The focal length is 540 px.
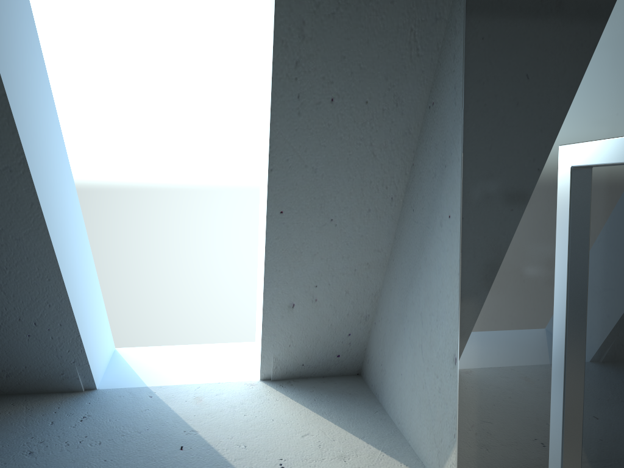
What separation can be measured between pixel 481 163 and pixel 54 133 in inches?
51.9

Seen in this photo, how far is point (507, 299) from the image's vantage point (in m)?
1.09

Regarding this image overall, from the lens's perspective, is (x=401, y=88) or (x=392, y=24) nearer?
(x=392, y=24)

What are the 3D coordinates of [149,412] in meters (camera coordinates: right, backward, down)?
(-0.59, -1.97, 0.65)

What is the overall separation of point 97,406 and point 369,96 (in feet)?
4.96

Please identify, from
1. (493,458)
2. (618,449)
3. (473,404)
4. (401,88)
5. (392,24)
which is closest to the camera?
(618,449)

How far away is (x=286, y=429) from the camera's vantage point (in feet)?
5.99

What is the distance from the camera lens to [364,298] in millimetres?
2037

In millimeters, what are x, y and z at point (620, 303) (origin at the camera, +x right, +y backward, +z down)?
(443, -777, 99)

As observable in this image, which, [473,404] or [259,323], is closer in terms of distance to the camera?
[473,404]

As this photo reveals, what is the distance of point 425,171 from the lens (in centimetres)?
154

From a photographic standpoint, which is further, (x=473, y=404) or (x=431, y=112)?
(x=431, y=112)

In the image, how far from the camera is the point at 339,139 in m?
1.56

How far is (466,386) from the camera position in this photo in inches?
51.0

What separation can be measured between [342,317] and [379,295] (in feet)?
0.58

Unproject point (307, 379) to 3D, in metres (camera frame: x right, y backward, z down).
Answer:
(-0.02, -2.32, 0.62)

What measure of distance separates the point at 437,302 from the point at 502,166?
1.61 ft

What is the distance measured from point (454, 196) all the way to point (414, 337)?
521mm

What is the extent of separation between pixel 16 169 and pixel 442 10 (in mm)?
1216

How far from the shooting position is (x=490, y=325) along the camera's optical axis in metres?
1.17

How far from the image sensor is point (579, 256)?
27.1 inches

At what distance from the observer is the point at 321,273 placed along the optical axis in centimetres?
192

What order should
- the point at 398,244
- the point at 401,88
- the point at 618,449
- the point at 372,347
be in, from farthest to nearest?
the point at 372,347
the point at 398,244
the point at 401,88
the point at 618,449
